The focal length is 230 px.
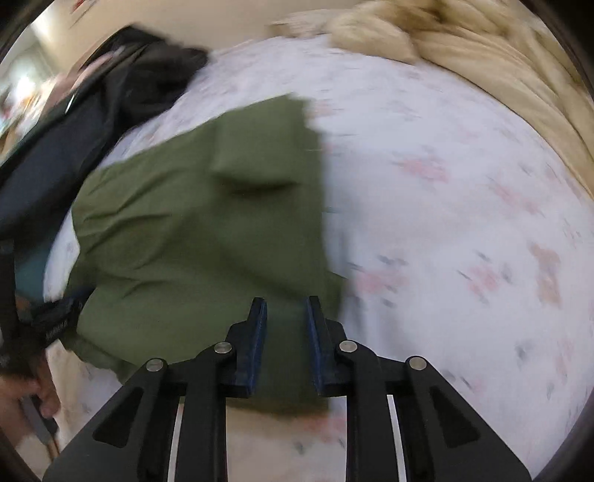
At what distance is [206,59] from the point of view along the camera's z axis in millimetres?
662

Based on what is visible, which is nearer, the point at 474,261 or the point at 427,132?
the point at 474,261

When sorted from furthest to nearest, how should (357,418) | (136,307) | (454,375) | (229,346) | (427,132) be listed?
(427,132) > (136,307) > (454,375) > (229,346) > (357,418)

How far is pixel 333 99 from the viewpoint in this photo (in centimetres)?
25.5

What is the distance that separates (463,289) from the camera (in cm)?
12.0

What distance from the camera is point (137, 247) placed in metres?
0.161

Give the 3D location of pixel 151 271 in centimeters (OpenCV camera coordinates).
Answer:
(-11.1, 2.0, 16.3)

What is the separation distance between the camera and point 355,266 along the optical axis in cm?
15.2

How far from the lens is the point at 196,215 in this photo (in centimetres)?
15.2

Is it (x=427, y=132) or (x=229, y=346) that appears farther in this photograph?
(x=427, y=132)

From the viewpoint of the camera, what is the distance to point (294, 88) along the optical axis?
30.9 centimetres

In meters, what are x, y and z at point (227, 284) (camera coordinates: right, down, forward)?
(-0.042, 0.025, 0.154)

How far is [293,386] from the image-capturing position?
0.111 meters

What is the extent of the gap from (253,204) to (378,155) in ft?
0.404

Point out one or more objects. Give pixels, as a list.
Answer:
- pants [193,222]

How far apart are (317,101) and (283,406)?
1.085 feet

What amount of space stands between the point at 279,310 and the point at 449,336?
0.367ft

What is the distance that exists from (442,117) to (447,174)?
109 millimetres
